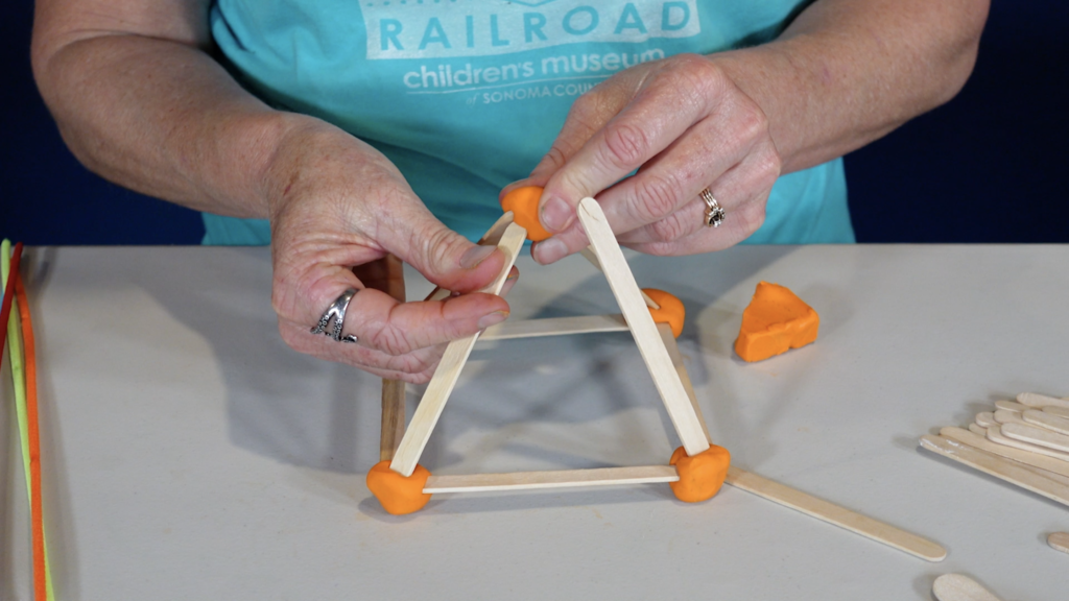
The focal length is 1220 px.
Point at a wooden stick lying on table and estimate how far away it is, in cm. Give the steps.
Location: (549, 478)
Endpoints: (424, 486), (678, 474)
Apparent size = sqrt((678 - 424)^2 + (486 - 474)^2) = 254 px
True size ≈ 9.4 cm
Depth = focal length * true size / apparent size = 1220 * 9.4 / 254 = 45.1 cm
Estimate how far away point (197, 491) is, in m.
0.47
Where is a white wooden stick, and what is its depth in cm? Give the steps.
Location: (642, 327)
Endpoints: (585, 198), (698, 453)
Apparent size = sqrt((698 - 585)^2 + (453 - 198)^2) = 279 px
True size ≈ 10.2 cm
Depth = focal length * true size / apparent size = 1220 * 10.2 / 279 = 44.6 cm
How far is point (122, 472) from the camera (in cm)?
47.6
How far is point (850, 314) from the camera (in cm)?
55.5
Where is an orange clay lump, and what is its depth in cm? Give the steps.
Location: (775, 323)
Endpoints: (736, 349), (808, 305)
Apparent size = sqrt((808 - 736)^2 + (349 - 305)^2) = 84 px
True size ≈ 3.6 cm
Depth = focal length * true size / apparent size = 1220 * 3.6 / 84 = 52.3 cm
